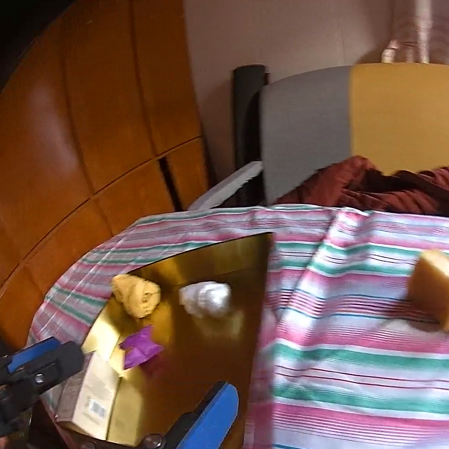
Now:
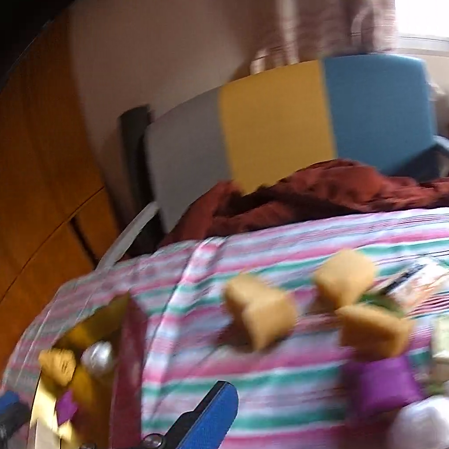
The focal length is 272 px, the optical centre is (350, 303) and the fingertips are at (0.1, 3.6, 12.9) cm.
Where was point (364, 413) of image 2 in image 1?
out of view
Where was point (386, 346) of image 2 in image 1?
out of view
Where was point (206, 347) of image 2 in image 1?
[374, 317]
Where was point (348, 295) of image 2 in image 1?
out of view
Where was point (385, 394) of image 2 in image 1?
out of view
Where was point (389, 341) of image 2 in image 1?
out of view
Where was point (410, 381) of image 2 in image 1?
out of view
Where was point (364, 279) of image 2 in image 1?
out of view
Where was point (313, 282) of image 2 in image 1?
out of view
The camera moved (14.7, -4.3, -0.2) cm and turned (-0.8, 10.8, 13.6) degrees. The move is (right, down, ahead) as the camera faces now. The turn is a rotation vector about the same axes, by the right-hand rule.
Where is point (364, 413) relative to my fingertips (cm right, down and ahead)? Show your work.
Same point in image 1: out of view, so can't triangulate
Estimated depth ≈ 18.8 cm
Right of the camera ≈ 1.0 cm
Down from the camera ≈ 8.0 cm
Offset = (right, down, depth) − fingertips = (1.0, 8.0, 18.8) − (0.1, 3.6, 12.9) = (0.9, 4.4, 5.9) cm
Between the fingers? no
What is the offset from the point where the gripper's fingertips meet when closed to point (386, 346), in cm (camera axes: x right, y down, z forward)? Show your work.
Same point in image 1: out of view, so can't triangulate
Estimated depth ≈ 22.4 cm
Right of the camera = (x − centre x) × depth ÷ focal length = (386 − 350) × 22.4 ÷ 272 = 3.0 cm
Down from the camera = (y − centre y) × depth ÷ focal length = (346 − 303) × 22.4 ÷ 272 = 3.5 cm
Offset = (right, down, depth) − fingertips = (3.0, 3.5, 22.4) − (0.1, 3.6, 12.9) = (2.9, -0.1, 9.5) cm
Between the fingers? no
